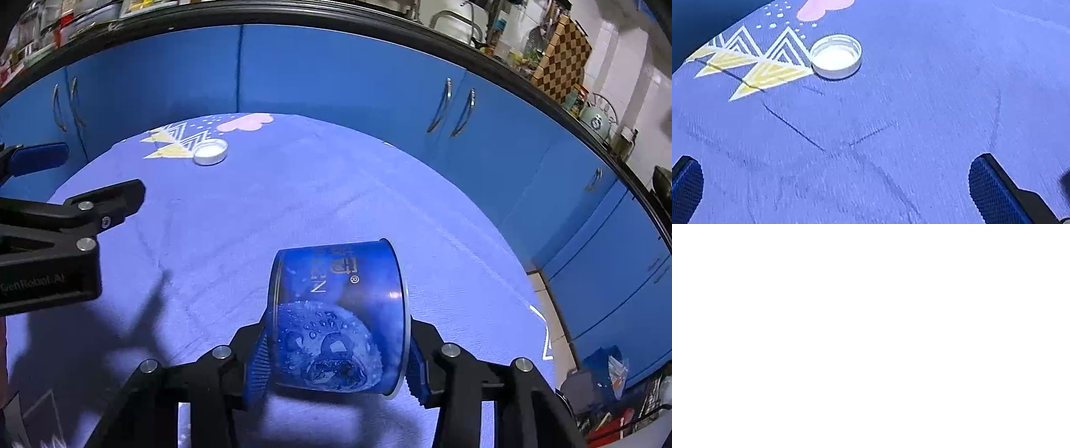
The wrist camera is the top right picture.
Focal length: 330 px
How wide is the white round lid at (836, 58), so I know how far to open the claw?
4.0 cm
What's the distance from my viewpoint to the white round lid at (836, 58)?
25.3 cm
